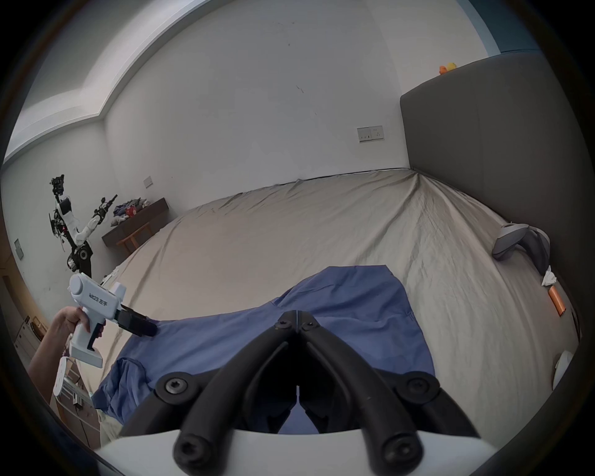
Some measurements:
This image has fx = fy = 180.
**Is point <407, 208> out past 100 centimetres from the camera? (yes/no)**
no

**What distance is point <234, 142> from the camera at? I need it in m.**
1.14 metres

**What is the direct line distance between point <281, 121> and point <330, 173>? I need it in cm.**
50 centimetres

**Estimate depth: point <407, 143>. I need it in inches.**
35 inches

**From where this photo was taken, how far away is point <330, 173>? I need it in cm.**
116 centimetres

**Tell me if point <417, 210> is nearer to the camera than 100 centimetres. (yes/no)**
yes

